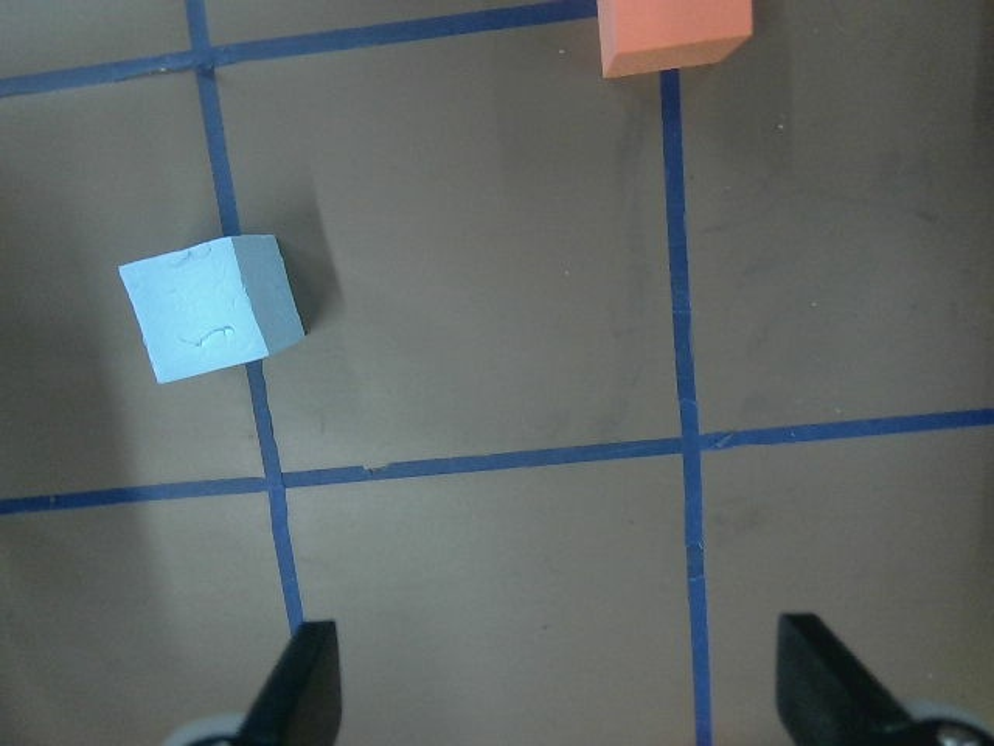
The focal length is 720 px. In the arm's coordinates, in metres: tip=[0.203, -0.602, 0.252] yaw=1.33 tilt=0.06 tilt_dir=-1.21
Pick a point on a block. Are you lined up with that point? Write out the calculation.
Block: pixel (212, 302)
Where the gripper would land: (545, 409)
Offset right in the image ~ -0.160 m
Offset up in the image ~ 0.066 m
Image right, in the arm's axes = (cos(yaw), sin(yaw)) = (cos(1.33), sin(1.33)) = (0.238, 0.971)
Image up, in the arm's axes = (-sin(yaw), cos(yaw)) = (-0.971, 0.238)
Move = offset right * image right + offset up * image up = -0.160 * (0.238, 0.971) + 0.066 * (-0.971, 0.238) = (-0.102, -0.140) m
New position = tip + move = (0.203, -0.602) + (-0.102, -0.140) = (0.101, -0.742) m
Length of the move = sqrt((-0.102)**2 + (-0.140)**2) = 0.173 m
Lined up (within 0.02 m)? 0.173 >= 0.02, so no
